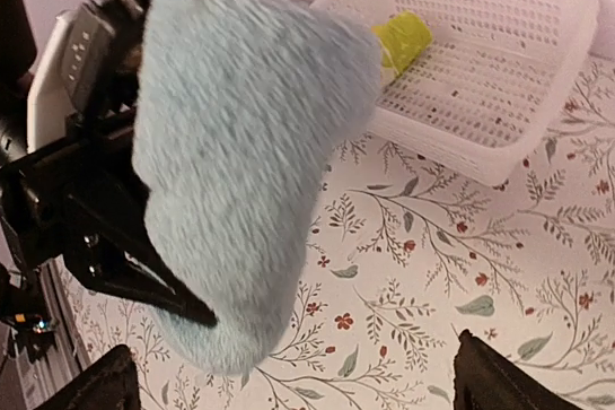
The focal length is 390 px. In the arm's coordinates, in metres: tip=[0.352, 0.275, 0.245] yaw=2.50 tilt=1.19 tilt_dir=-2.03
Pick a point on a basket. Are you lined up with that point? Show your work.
Basket: at (516, 115)
Spot straight below the gripper: (422, 409)
Error right in the image: about 0.164 m
Error up in the image: about 0.261 m
Image right, in the arm's axes = (cos(yaw), sin(yaw)) = (cos(2.50), sin(2.50)) = (-0.801, 0.598)
Image up, in the arm's axes = (-sin(yaw), cos(yaw)) = (-0.598, -0.801)
Move = error right * image right + error up * image up = 0.164 * (-0.801, 0.598) + 0.261 * (-0.598, -0.801) = (-0.287, -0.111) m
Goal = tip + move = (0.352, 0.275) + (-0.287, -0.111) = (0.065, 0.164) m
Distance to move = sqrt((-0.287)^2 + (-0.111)^2) = 0.308 m
Lined up (within 0.02 m)? 0.308 >= 0.02, so no
